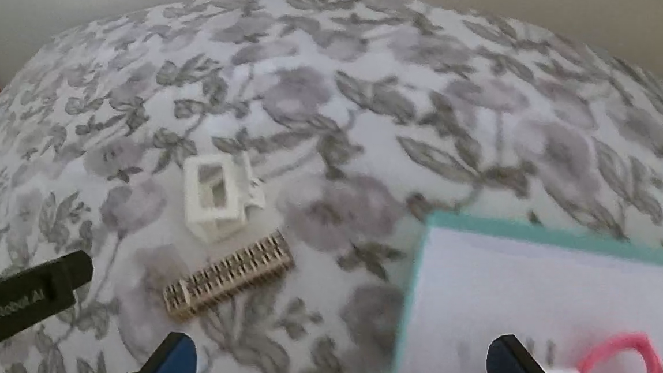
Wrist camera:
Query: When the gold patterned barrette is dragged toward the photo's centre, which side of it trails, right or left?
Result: Left.
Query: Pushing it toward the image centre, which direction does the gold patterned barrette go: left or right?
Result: Right.
